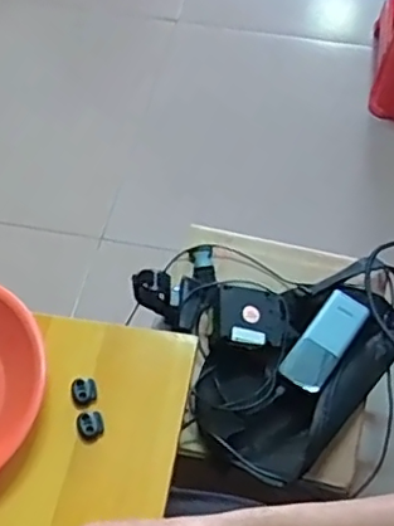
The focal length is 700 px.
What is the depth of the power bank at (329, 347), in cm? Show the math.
Opposite edges: (352, 297), (294, 385)
Real size ≈ 12.3 cm
Apparent size = sqrt((352 - 294)^2 + (385 - 297)^2) = 105 px
Depth = focal length * real size / apparent size = 700 * 12.3 / 105 = 82.0 cm
